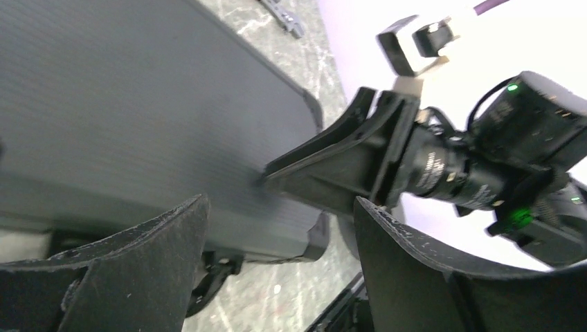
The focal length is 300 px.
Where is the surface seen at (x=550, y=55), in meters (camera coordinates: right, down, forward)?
(0.472, -0.205, 0.540)

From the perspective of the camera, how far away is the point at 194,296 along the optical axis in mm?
269

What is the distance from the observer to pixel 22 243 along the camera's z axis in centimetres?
19.9

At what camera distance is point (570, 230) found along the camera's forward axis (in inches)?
9.27

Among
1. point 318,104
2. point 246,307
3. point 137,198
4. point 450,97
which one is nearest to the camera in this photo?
point 137,198

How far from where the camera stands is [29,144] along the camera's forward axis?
13.7cm

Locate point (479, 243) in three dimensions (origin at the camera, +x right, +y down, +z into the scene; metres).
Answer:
(0.403, 0.162, 0.639)

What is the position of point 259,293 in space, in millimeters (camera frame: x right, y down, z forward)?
(-40, 152, 360)

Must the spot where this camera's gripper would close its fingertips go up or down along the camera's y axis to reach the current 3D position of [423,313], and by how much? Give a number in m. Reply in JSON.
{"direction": "down", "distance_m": 0.017}

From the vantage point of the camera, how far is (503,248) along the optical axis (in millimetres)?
615

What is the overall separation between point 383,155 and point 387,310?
142mm

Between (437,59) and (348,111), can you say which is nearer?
(437,59)

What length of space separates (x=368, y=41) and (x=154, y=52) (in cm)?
63.0

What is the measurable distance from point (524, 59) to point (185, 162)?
0.657 m

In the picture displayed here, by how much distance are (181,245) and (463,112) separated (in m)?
0.667

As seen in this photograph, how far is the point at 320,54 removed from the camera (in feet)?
2.281

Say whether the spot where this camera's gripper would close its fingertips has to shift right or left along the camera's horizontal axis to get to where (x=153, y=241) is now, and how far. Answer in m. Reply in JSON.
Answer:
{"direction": "left", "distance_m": 0.036}

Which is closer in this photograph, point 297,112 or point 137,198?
point 137,198

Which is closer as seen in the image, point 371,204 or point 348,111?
point 371,204

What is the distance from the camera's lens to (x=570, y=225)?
0.236 metres

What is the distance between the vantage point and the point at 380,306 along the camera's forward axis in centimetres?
10.3

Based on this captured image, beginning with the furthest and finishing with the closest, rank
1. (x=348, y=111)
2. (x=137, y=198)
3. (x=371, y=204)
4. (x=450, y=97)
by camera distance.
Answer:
(x=450, y=97) → (x=348, y=111) → (x=137, y=198) → (x=371, y=204)

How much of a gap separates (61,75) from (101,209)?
7.4 centimetres

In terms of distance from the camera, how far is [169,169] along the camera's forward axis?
0.194 metres

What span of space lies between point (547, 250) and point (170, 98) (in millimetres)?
322

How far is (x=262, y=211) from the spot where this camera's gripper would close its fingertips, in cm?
10.9

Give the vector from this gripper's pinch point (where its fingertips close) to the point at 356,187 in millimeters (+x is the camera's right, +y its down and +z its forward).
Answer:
(55, -2, 82)
